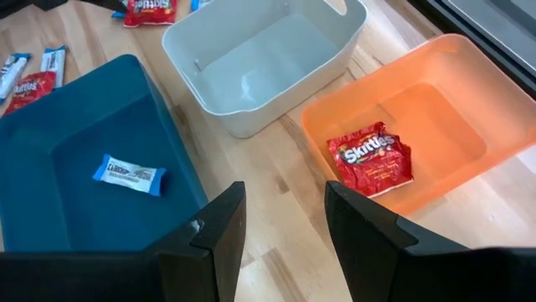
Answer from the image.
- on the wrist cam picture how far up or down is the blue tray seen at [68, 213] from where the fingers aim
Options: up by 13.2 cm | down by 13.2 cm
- down by 13.2 cm
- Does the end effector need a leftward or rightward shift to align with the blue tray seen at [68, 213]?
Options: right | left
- left
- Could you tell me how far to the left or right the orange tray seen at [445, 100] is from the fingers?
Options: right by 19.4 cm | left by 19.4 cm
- right by 19.4 cm
